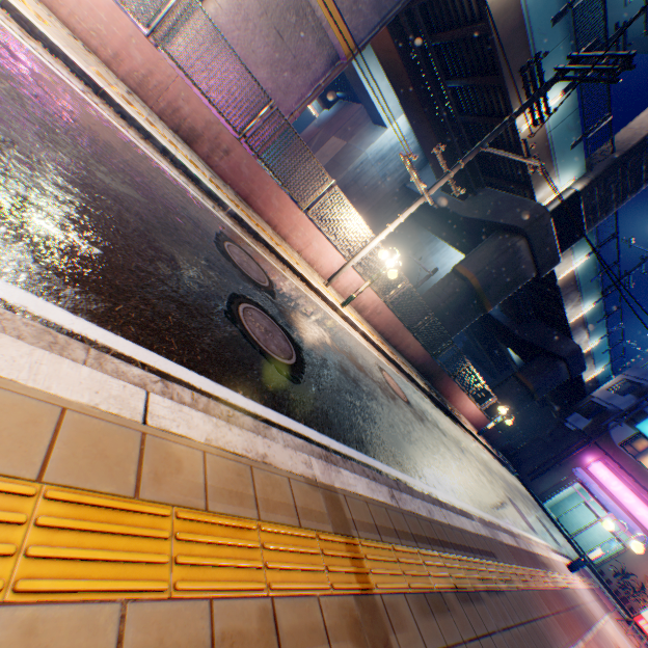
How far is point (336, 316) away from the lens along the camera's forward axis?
32.4ft

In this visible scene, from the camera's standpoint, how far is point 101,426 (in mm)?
1447

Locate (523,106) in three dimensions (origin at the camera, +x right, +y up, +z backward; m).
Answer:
(5.69, 6.18, -9.41)

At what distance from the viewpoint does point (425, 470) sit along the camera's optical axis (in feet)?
19.4

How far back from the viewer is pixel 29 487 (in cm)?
109

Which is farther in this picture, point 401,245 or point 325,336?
point 401,245

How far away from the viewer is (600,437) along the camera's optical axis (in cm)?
2424

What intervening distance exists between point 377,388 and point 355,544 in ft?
17.2

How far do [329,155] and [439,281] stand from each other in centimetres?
1285

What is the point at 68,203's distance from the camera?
9.28 feet

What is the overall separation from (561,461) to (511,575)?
85.4 feet

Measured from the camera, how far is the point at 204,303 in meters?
3.54

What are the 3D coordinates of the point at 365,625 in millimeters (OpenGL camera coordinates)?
(232, -1698, -1861)

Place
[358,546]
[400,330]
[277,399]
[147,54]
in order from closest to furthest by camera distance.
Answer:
[358,546] → [277,399] → [147,54] → [400,330]

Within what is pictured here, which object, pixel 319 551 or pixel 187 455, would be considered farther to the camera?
pixel 319 551

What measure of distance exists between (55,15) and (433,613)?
1057 centimetres

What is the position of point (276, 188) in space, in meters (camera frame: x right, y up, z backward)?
(-1.31, 3.78, -9.30)

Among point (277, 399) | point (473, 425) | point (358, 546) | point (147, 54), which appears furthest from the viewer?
point (473, 425)

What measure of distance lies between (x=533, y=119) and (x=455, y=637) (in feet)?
40.9

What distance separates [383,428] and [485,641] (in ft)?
9.89

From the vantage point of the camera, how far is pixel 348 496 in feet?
8.85

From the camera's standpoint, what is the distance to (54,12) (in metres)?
6.25

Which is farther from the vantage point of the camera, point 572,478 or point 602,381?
point 602,381
